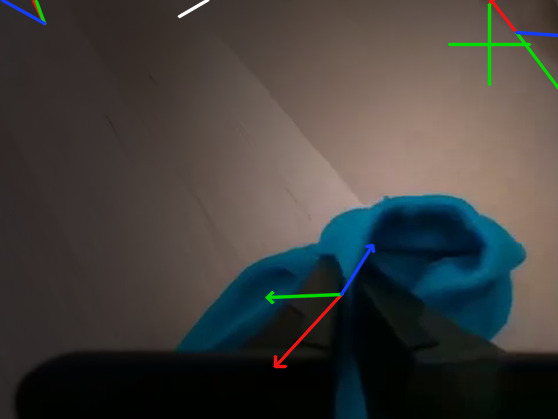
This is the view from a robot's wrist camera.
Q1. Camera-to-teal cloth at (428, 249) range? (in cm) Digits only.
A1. 10.9

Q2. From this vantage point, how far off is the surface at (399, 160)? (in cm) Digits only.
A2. 13.7

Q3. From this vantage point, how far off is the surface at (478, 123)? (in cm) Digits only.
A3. 13.6

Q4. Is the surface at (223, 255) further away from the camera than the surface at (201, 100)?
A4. No

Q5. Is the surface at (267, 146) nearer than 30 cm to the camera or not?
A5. Yes

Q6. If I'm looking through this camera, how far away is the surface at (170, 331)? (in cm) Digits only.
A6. 13.3

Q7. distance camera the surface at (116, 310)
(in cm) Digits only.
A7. 13.9

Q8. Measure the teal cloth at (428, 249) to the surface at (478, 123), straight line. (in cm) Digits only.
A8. 6.0

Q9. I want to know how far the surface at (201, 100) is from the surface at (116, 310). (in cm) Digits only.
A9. 8.6

